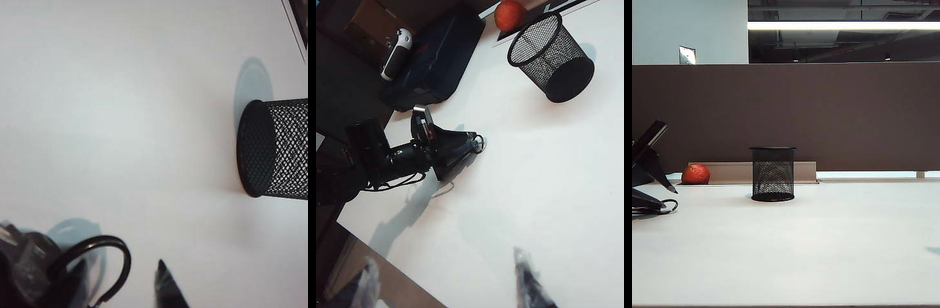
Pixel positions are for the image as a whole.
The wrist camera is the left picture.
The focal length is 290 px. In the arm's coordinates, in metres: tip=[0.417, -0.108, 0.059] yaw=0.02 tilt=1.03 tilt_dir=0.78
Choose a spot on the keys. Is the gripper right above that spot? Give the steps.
Keys: pixel (20, 266)
Where the gripper would land: (85, 261)
Error right in the image ≈ -0.022 m
Error up in the image ≈ 0.001 m
Image right, in the arm's axes = (cos(yaw), sin(yaw)) = (cos(0.02), sin(0.02)) = (1.000, 0.020)
Image up, in the arm's axes = (-sin(yaw), cos(yaw)) = (-0.020, 1.000)
Move = error right * image right + error up * image up = -0.022 * (1.000, 0.020) + 0.001 * (-0.020, 1.000) = (-0.022, 0.001) m
Target = tip + move = (0.417, -0.108) + (-0.022, 0.001) = (0.395, -0.107) m
Length of the move = sqrt((-0.022)^2 + 0.001^2) = 0.022 m
Lined up (within 0.02 m)? 0.022 >= 0.02, so no
